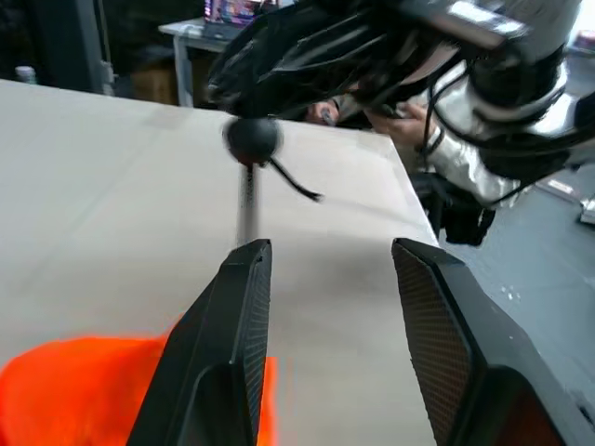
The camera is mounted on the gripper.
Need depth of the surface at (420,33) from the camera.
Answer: 13.6 centimetres
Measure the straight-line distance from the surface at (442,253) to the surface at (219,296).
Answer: 5.0 centimetres
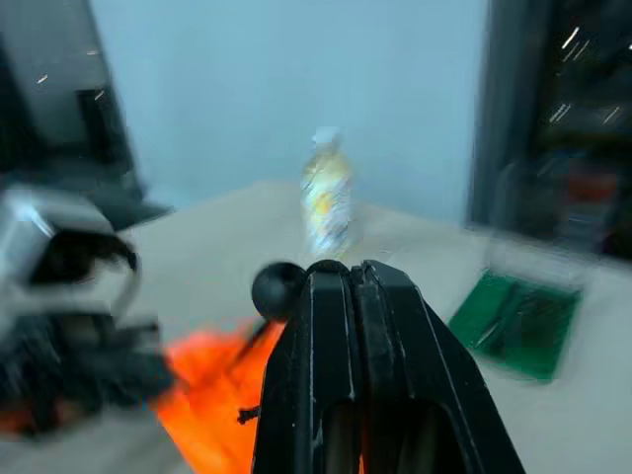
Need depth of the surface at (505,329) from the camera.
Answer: 38.6 centimetres
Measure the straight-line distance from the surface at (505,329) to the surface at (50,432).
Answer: 37.6 centimetres
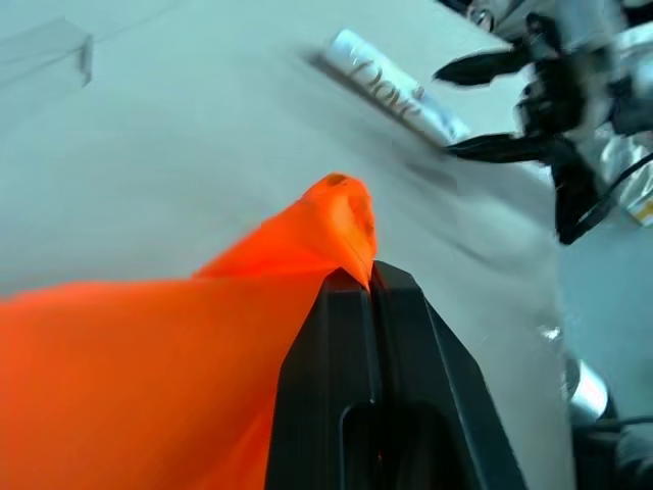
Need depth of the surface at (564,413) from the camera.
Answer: 24.4 centimetres
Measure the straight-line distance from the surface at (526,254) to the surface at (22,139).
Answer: 34.5 centimetres
